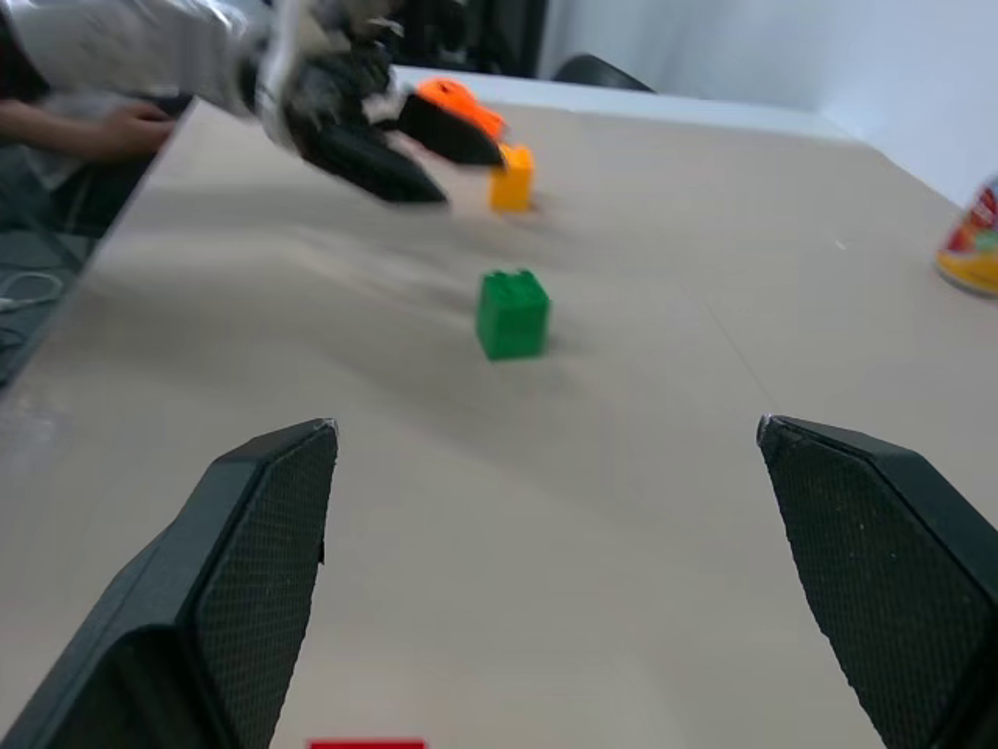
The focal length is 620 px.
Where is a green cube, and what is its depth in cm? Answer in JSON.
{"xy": [515, 305], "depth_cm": 31.7}
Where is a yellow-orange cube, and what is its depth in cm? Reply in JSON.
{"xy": [515, 183], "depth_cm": 46.1}
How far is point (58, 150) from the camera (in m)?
0.959
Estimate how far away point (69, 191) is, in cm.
101.8
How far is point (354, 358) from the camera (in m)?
0.324
